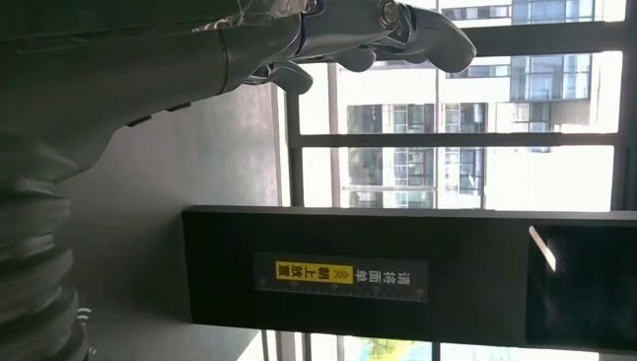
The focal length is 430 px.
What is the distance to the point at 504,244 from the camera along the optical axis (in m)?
0.410

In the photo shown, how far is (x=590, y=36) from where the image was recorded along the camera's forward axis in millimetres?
2107

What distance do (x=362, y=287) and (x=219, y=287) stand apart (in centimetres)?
16.9

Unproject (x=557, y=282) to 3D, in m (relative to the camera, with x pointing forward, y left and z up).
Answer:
(0.400, -0.237, -0.101)

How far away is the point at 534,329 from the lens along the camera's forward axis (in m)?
0.413

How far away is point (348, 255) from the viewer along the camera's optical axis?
1.500ft

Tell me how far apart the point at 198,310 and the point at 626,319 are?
46.3 centimetres

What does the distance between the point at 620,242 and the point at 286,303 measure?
1.148ft

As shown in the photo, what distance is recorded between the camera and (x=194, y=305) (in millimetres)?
522

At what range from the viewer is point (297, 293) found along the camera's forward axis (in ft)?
1.573

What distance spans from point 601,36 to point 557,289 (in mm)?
2276

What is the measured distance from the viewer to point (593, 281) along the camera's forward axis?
0.390 meters

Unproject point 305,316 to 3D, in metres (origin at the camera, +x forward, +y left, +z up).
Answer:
(0.481, 0.014, -0.152)

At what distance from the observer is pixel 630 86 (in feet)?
6.730

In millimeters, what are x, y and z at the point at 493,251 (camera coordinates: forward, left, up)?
(414, -177, -71)

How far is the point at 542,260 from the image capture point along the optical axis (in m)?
0.401

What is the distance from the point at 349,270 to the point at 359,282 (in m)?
0.017

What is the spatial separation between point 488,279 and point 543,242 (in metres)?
0.066
